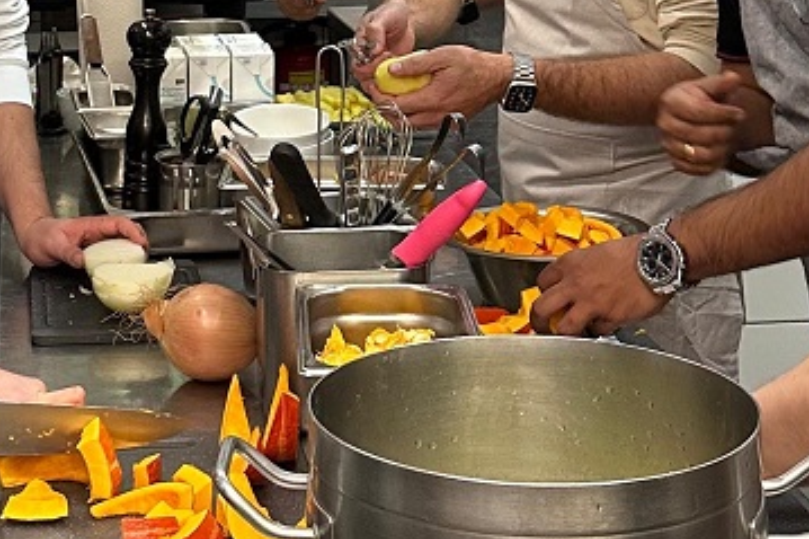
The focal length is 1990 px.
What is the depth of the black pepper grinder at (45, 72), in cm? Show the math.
Endpoints: (47, 24), (47, 136)
Real span ≈ 22.8 cm
Span in pixels = 136 - 24 = 112 px
Depth = focal length * real span / span in pixels = 1990 * 22.8 / 112 = 405.1 cm
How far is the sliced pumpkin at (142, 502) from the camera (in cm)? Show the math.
Endpoints: (91, 507), (193, 497)
Real span ≈ 9.0 cm
Span in pixels = sqrt((193 - 91)^2 + (507 - 497)^2) = 102 px
Depth = focal length * real span / span in pixels = 1990 * 9.0 / 102 = 175.6 cm
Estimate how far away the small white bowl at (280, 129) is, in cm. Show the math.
Endpoints: (230, 129), (330, 134)
Real span ≈ 16.1 cm
Span in pixels = sqrt((330 - 230)^2 + (134 - 129)^2) = 100 px
Depth = focal length * real span / span in pixels = 1990 * 16.1 / 100 = 320.4 cm
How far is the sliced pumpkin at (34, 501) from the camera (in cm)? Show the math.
Endpoints: (0, 512), (68, 512)
Real span ≈ 6.0 cm
Span in pixels = 68 - 0 = 68 px
Depth = focal length * real span / span in pixels = 1990 * 6.0 / 68 = 175.6 cm
